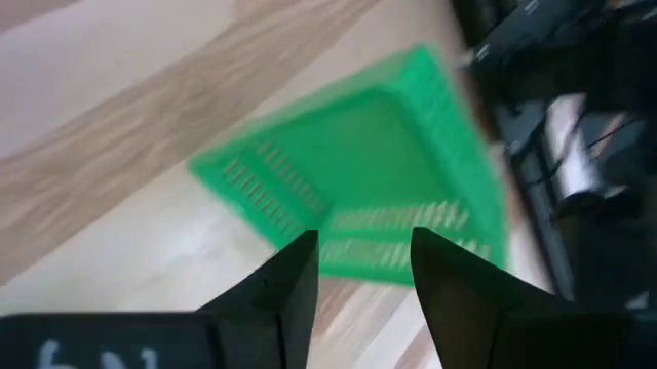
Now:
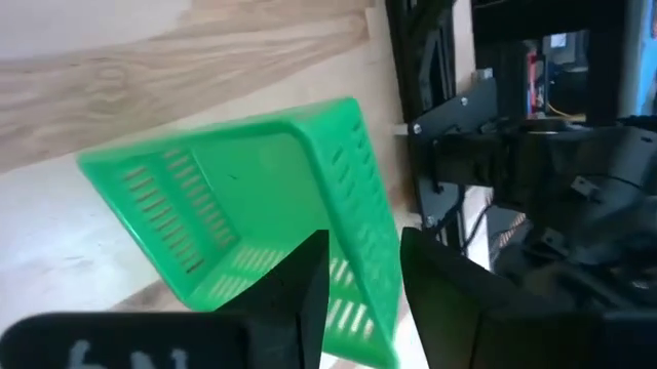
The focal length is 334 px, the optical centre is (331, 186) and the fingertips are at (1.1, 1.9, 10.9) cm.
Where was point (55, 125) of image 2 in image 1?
[163, 141]
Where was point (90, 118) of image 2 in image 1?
[186, 127]
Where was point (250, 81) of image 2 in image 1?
[307, 53]
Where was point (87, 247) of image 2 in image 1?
[211, 238]
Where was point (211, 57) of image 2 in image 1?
[267, 40]
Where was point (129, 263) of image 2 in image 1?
[245, 246]
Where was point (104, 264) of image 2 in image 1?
[227, 250]
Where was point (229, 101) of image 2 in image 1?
[293, 79]
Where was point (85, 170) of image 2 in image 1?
[195, 173]
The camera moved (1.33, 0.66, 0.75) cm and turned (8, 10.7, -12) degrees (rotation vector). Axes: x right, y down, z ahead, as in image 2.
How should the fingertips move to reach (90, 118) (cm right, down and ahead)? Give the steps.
Match in image 1: (186, 127)
Lens distortion: small
Without the rotation = (186, 127) rotated by (-8, -10.7, 12) degrees = (122, 133)
Shift in x = 122 − 90 = 32 px
Pixels from centre = 122 − 331 = -209 px
Depth = (focal length × move right − pixels from centre × move ahead) / shift = (334 × 1.33 − (-209) × 0.75) / 32 = (444.22 − (-156.75)) / 32 = 600.97 / 32 = 18.8 cm
Right of the camera ≈ -13.7 cm
Down from the camera ≈ -3.9 cm
From the fingertips = (right, down, depth) − fingertips = (-13.7, -3.9, 18.8) − (1.1, 1.9, 10.9) = (-14.8, -5.8, 7.9) cm
If I closed now, would that point be between the fingertips? no
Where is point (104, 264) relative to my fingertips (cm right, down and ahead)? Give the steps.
Match in image 1: (227, 250)
Lens distortion: small, but the point shifts too little to triangulate reliably
Depth by eye ≈ 19.0 cm
Right of the camera ≈ -13.1 cm
Down from the camera ≈ 4.5 cm
From the fingertips = (right, down, depth) − fingertips = (-13.1, 4.5, 19.0) − (1.1, 1.9, 10.9) = (-14.2, 2.6, 8.1) cm
If I closed now, would that point be between the fingertips? no
